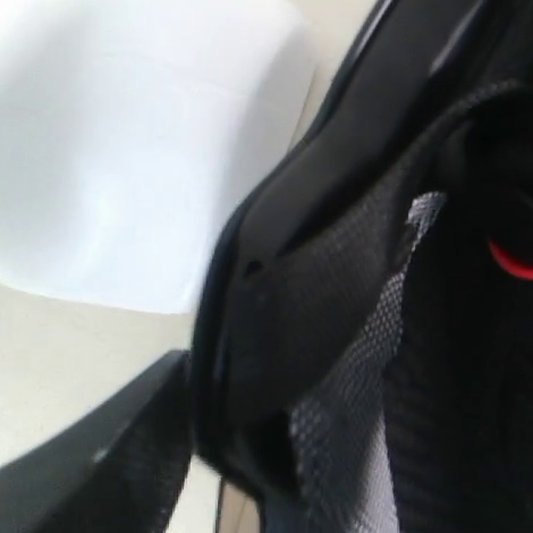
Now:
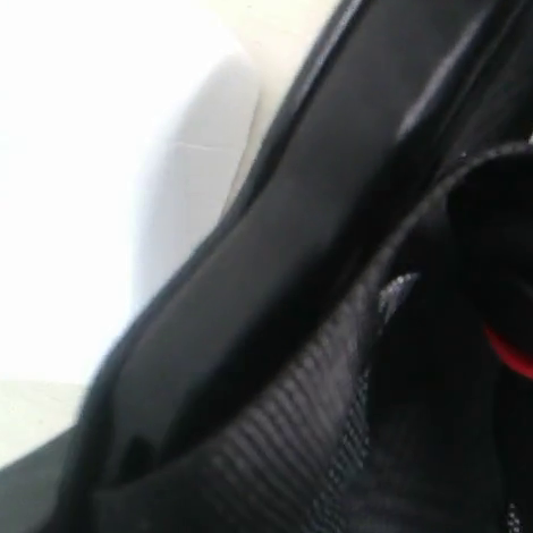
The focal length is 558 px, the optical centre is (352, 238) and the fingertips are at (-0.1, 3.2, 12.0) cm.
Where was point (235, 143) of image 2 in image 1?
[297, 107]
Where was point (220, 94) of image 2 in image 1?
[289, 61]
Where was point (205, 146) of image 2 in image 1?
[272, 108]
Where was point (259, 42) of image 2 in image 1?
[318, 21]
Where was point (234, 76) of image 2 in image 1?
[300, 46]
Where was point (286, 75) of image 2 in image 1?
[341, 51]
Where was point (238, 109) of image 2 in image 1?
[301, 77]
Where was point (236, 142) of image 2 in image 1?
[297, 106]
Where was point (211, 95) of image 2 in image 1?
[282, 61]
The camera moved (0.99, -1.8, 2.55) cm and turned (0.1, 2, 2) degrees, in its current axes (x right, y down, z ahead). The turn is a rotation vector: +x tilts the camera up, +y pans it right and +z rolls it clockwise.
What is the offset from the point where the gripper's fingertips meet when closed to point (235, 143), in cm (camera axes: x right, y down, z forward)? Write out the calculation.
Same point in image 1: (297, 107)
Lens distortion: small
Corrected for the turn = (297, 107) rotated by (-0.1, -2, -2) degrees = (273, 110)
Disparity in x = 273 − 235 = 38 px
Pixels from centre = 273 − 352 = -79 px
Depth = (focal length × move right − pixels from centre × move ahead) / disparity = (558 × 0.99 − (-79) × 2.55) / 38 = (552.42 − (-201.45)) / 38 = 753.87 / 38 = 19.8 cm
Right of the camera = (x − centre x) × depth / focal length = (235 − 352) × 19.8 / 558 = -4.2 cm
Down from the camera = (y − centre y) × depth / focal length = (143 − 238) × 19.8 / 558 = -3.4 cm
From the fingertips = (right, down, depth) − fingertips = (-4.2, -3.4, 19.8) − (-0.1, 3.2, 12.0) = (-4.1, -6.6, 7.8) cm
Would the fingertips close on that exact spot? no
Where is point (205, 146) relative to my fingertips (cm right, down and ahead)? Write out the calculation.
Same point in image 1: (272, 108)
Lens distortion: small
Corrected for the turn = (272, 108) rotated by (-0.1, -2, -2) degrees = (248, 112)
Disparity in x = 248 − 205 = 43 px
Pixels from centre = 248 − 352 = -104 px
Depth = (focal length × move right − pixels from centre × move ahead) / disparity = (558 × 0.99 − (-104) × 2.55) / 43 = (552.42 − (-265.2)) / 43 = 817.62 / 43 = 19.0 cm
Right of the camera = (x − centre x) × depth / focal length = (205 − 352) × 19.0 / 558 = -5.0 cm
Down from the camera = (y − centre y) × depth / focal length = (146 − 238) × 19.0 / 558 = -3.1 cm
From the fingertips = (right, down, depth) − fingertips = (-5.0, -3.1, 19.0) − (-0.1, 3.2, 12.0) = (-4.9, -6.3, 7.0) cm
Would the fingertips close on that exact spot? no
